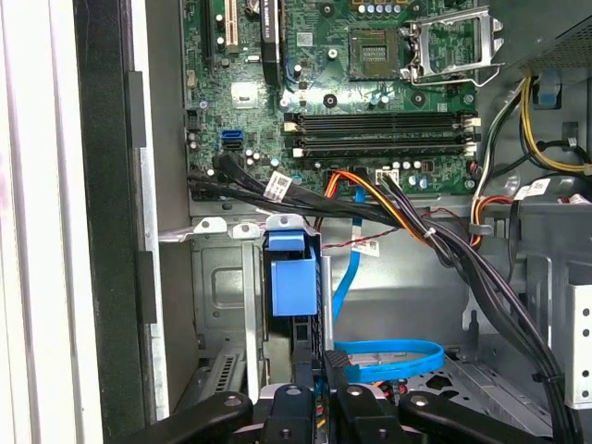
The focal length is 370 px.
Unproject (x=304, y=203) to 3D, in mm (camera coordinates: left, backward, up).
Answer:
(-7, -247, 15)

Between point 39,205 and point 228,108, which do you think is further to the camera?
point 228,108

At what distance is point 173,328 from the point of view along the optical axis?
248 millimetres

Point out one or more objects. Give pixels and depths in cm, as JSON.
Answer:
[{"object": "grey metal drive cage", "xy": [217, 288], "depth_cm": 32.7}]

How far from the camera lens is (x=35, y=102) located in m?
0.148

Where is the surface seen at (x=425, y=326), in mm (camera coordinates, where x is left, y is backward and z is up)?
(-122, -341, -93)

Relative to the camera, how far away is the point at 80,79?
149 millimetres

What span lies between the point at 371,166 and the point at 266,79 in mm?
109

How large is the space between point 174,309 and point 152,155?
0.132 m

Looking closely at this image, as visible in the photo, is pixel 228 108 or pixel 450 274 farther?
pixel 450 274

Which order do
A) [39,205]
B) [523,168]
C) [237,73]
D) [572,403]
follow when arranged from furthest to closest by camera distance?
[523,168] → [237,73] → [572,403] → [39,205]

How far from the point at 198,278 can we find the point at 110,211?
0.181 metres

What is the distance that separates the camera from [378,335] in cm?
34.1

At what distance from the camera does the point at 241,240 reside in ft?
0.566

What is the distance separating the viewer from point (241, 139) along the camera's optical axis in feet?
0.998

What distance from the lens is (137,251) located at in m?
0.157

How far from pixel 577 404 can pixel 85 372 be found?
0.231 meters

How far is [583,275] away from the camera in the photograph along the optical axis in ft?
0.686
